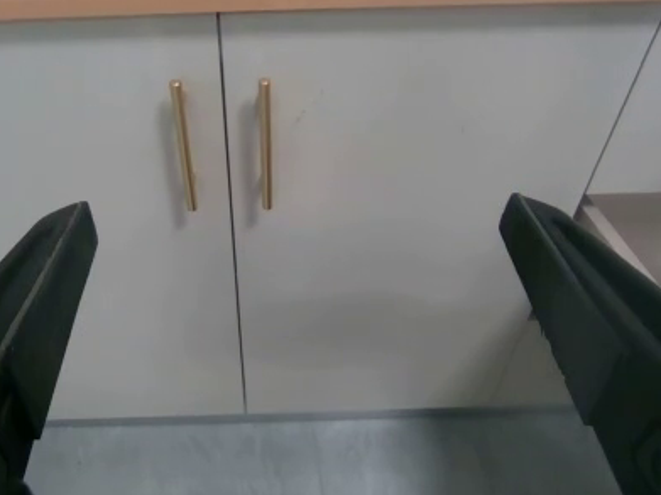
Which is farther from the spot the photo was taken from, the cabinet doors at (398, 183) or the spot at pixel (311, 389)? Return JSON.
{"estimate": "spot at pixel (311, 389)"}
Which is nearer to the camera, would you say: the spot at pixel (499, 191) or the spot at pixel (198, 473)? Return JSON.
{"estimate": "spot at pixel (499, 191)"}
Of the two, the spot at pixel (316, 242) and the spot at pixel (244, 144), which one is farther back? Return JSON.
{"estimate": "spot at pixel (316, 242)"}
What's the camera's distance to the spot at pixel (289, 129), in cm? Return JSON.
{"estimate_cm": 56.6}
camera to the spot at pixel (582, 44) distance pls
Report lengths in cm. Return JSON.
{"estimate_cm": 55.0}
I want to know how far the spot at pixel (198, 473) is from the cabinet doors at (398, 183). Report lengths in cm. Return JSON.
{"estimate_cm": 65.3}
